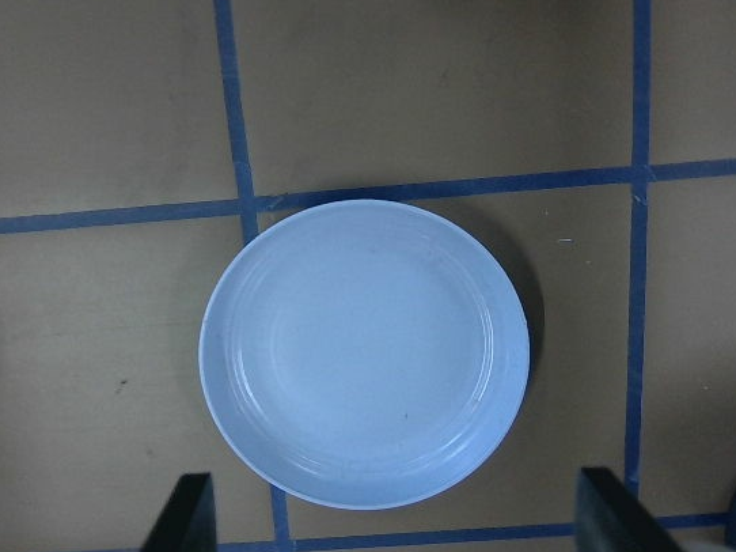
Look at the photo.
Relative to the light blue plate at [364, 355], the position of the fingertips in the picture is lower.
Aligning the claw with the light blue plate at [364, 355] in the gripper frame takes 2 mm left and 27 mm down.
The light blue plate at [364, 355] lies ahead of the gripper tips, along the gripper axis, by 244 mm.
